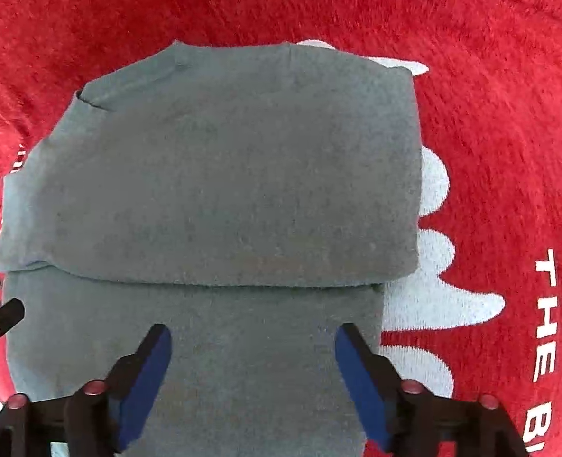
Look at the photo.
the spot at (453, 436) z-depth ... 6.1 centimetres
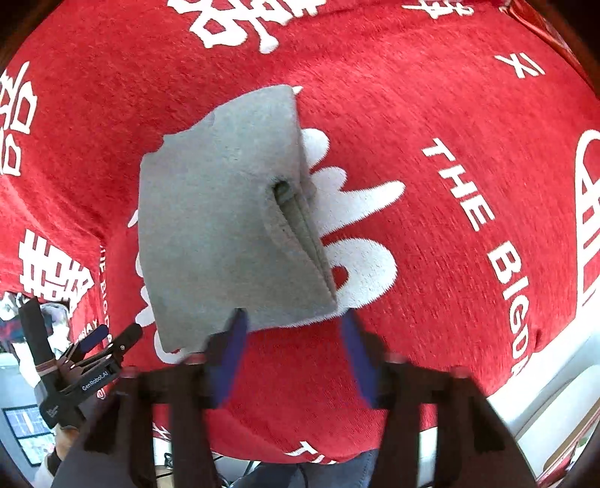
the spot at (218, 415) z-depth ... 22.6 centimetres
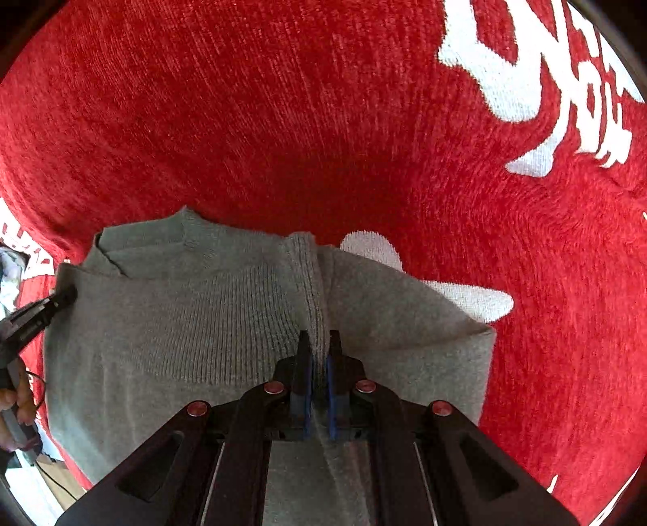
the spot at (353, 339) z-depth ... 11.8 centimetres
